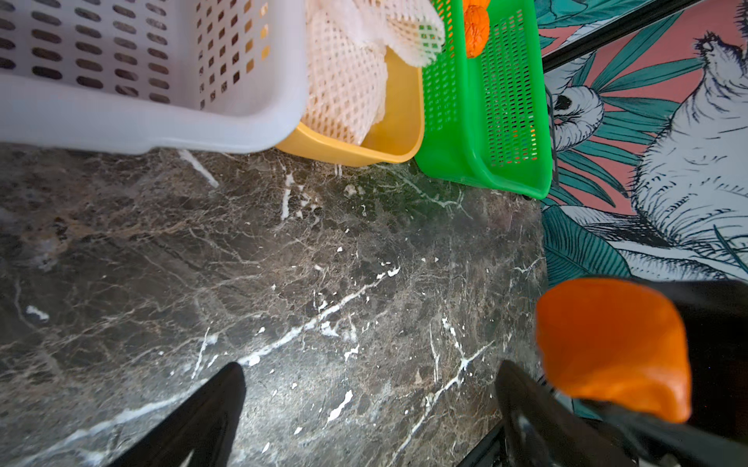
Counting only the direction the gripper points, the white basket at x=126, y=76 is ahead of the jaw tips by 12.7 cm.
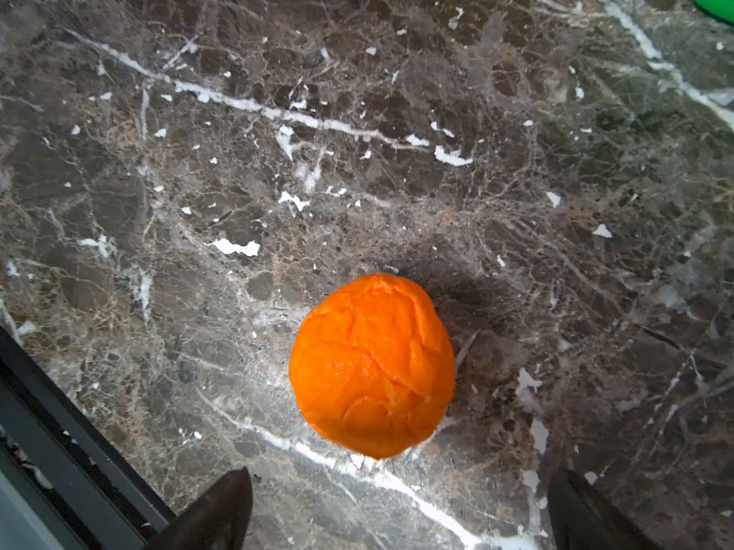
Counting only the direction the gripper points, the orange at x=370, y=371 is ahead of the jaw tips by 2.6 cm.
